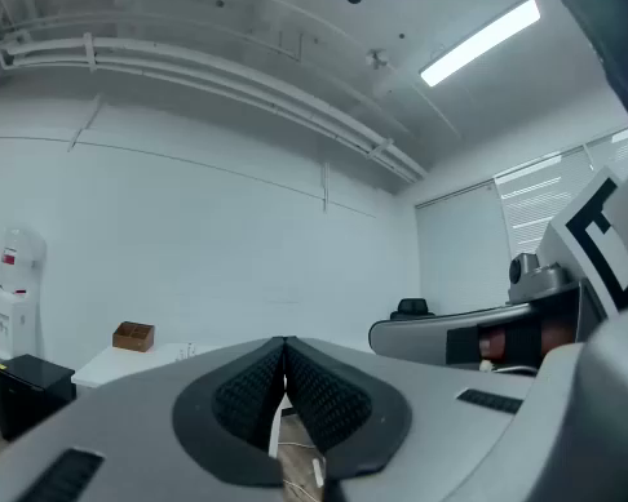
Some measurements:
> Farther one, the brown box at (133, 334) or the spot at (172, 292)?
spot at (172, 292)
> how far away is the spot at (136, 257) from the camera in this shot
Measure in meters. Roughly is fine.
1.03
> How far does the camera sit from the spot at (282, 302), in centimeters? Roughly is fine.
160
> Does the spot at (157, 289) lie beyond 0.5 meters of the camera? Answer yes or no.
yes
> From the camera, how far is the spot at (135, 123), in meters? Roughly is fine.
1.05
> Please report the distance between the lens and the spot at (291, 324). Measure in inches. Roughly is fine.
63
